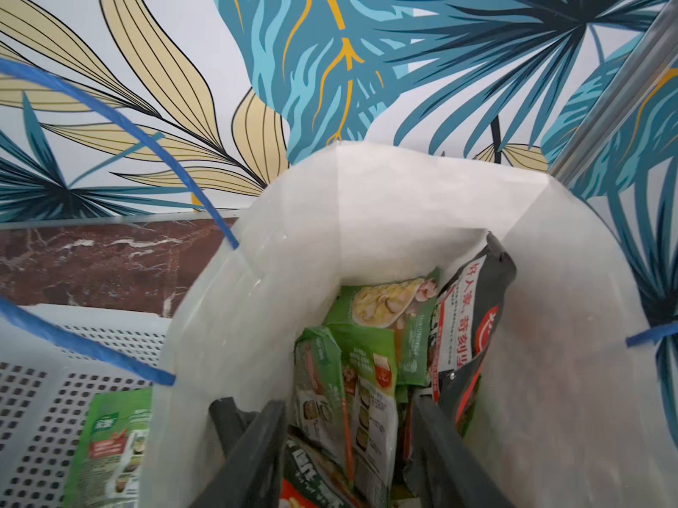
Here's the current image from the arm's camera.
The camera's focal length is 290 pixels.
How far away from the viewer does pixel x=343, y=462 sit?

268 mm

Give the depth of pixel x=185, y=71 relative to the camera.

370 mm

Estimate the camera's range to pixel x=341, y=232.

305 mm

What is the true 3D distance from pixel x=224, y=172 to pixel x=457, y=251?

402 mm

